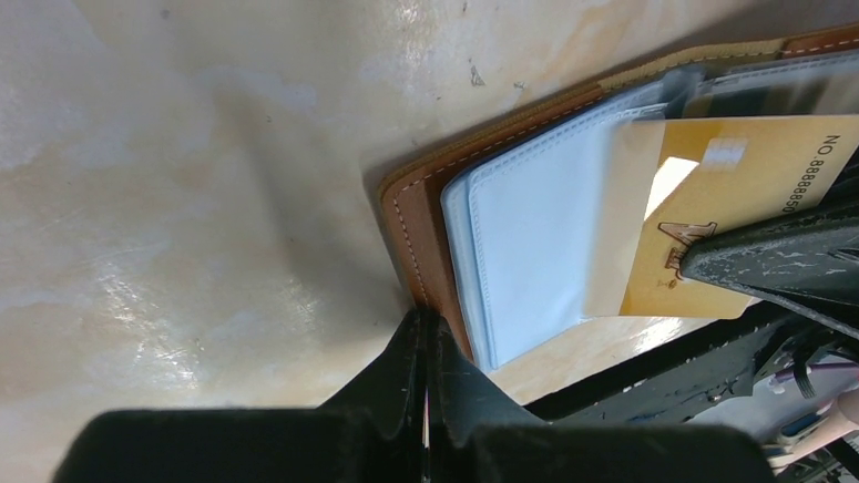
Q1. In standard image pixel coordinates, would the check x(the gold card seen at (750, 168)) > x(the wallet seen at (411, 188)) pass?
A1. yes

Q2. Scanning the image like a line of Arabic text, which would you come to first, the wallet seen at (411, 188) or the gold card seen at (750, 168)?
A2. the gold card

